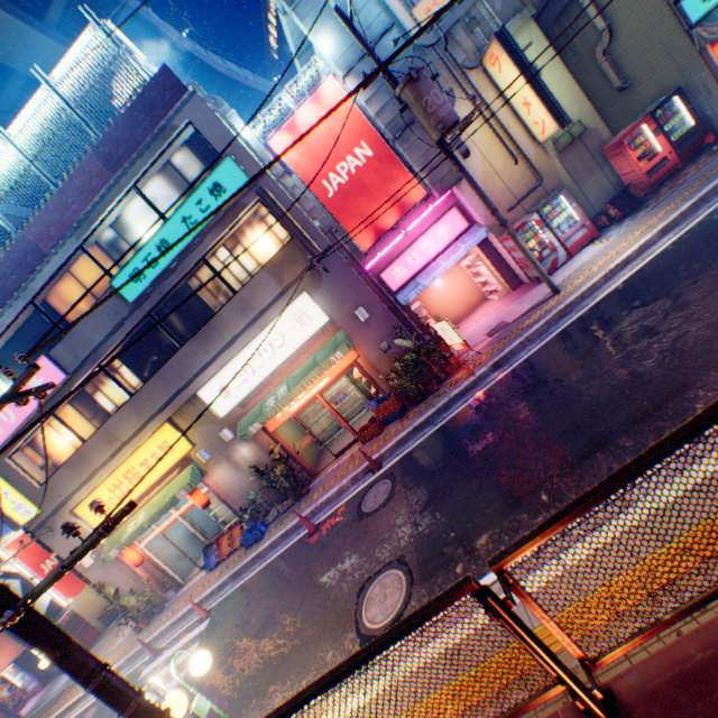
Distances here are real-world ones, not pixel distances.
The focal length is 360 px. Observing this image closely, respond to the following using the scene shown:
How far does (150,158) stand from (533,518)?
13.8 m

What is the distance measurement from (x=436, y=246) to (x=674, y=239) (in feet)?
22.7

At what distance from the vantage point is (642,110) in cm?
1282

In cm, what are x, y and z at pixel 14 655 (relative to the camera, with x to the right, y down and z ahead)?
(-1832, 1576, 1906)

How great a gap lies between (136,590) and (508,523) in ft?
52.9

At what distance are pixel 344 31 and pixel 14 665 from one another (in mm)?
31885

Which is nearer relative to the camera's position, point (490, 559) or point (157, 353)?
point (490, 559)

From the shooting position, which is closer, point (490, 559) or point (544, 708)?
point (490, 559)

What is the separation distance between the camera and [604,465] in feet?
17.7

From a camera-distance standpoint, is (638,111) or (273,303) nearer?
(273,303)

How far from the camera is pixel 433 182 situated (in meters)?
12.4

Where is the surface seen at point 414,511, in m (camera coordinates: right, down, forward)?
(1.22, 3.35, 7.91)

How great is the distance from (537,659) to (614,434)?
170 inches

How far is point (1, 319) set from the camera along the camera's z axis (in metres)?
12.4

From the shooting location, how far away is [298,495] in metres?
13.1

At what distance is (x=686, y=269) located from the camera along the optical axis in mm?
7688

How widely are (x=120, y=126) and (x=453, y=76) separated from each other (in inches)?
421

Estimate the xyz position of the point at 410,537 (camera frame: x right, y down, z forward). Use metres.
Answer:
(1.04, 3.64, 7.30)

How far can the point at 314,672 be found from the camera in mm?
6301

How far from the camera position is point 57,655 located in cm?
329

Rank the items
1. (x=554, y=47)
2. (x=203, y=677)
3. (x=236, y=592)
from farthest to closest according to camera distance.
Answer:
(x=554, y=47) → (x=236, y=592) → (x=203, y=677)

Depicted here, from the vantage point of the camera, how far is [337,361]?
11688mm

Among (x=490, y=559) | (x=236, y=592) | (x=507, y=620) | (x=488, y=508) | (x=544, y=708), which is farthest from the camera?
(x=236, y=592)
